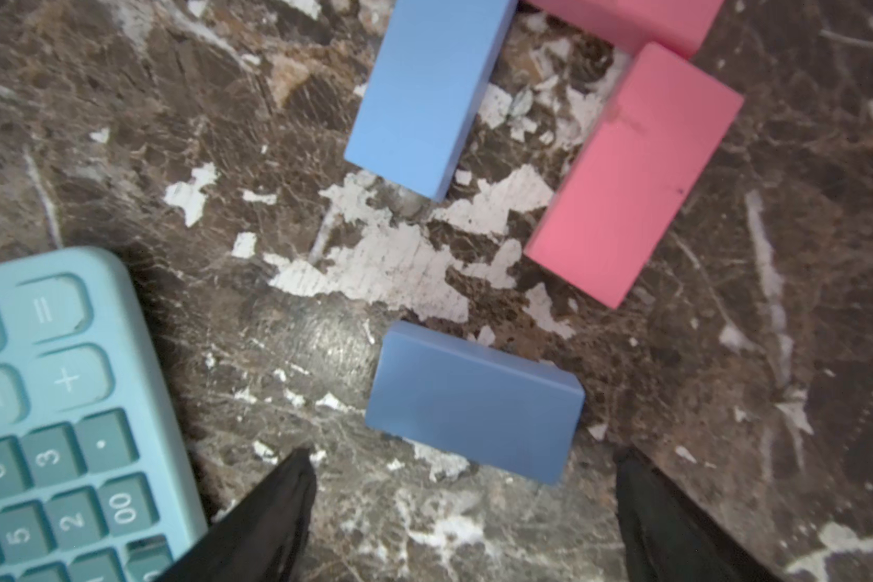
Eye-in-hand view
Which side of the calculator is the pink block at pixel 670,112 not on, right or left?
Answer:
Left
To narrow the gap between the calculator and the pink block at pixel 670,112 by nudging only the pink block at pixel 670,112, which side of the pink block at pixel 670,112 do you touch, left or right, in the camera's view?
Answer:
Right
